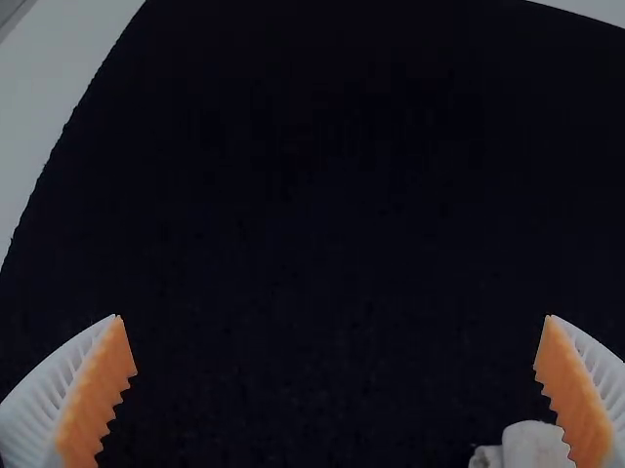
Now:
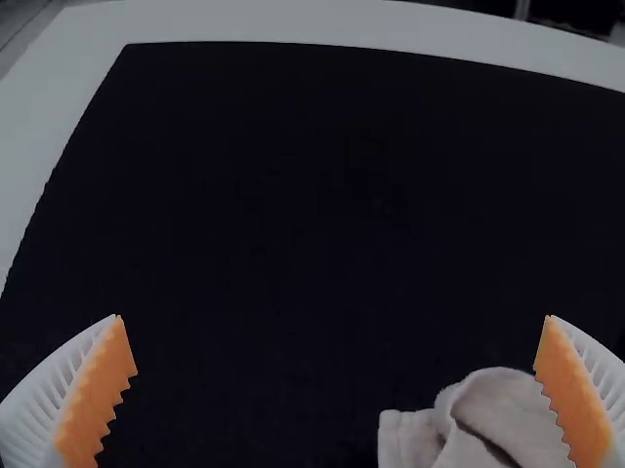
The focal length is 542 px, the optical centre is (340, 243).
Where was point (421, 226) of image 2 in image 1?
[510, 195]
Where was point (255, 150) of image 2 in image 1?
[315, 90]
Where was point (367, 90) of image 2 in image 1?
[445, 28]
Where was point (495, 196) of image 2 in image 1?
[589, 164]
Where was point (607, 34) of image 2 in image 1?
out of view
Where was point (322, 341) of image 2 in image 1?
[392, 339]
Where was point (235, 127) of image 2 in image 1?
[292, 62]
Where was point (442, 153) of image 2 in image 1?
[531, 108]
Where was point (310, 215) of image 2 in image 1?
[380, 174]
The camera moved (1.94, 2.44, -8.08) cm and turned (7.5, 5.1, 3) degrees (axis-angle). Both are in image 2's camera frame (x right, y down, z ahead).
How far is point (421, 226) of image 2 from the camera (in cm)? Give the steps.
In image 1: (510, 195)
Lens distortion: too large to triangulate
Depth ≈ 47.6 cm
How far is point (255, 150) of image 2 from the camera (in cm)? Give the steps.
In image 1: (315, 90)
Lens distortion: too large to triangulate
Depth ≈ 52.5 cm
